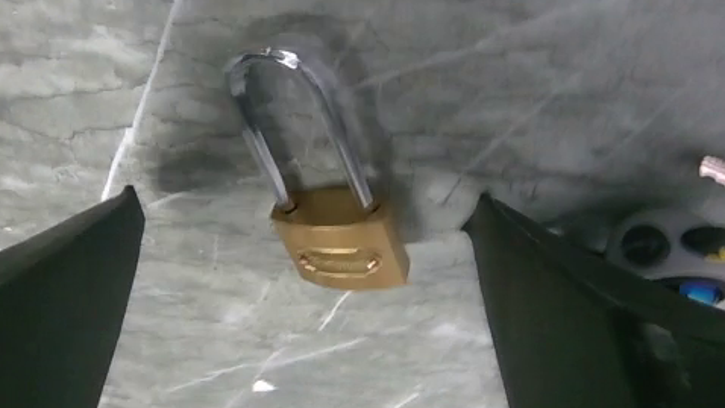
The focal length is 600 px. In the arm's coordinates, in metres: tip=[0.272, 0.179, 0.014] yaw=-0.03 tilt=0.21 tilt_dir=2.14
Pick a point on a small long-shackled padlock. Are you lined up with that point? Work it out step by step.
Small long-shackled padlock: pixel (337, 231)
Going straight down, the gripper lands at: (305, 207)
Gap right in the image ≈ 0.009 m
Gap up in the image ≈ 0.001 m
Image right, in the arm's axes = (cos(yaw), sin(yaw)) = (cos(-0.03), sin(-0.03)) = (1.000, -0.030)
Image up, in the arm's axes = (-sin(yaw), cos(yaw)) = (0.030, 1.000)
Move = gap right × image right + gap up × image up = 0.009 × (1.000, -0.030) + 0.001 × (0.030, 1.000) = (0.009, 0.001) m
New position = tip + move = (0.272, 0.179) + (0.009, 0.001) = (0.281, 0.180) m
Length of the move = √(0.009² + 0.001²) = 0.009 m
Lined up (within 0.02 m)? 0.009 < 0.02, so yes
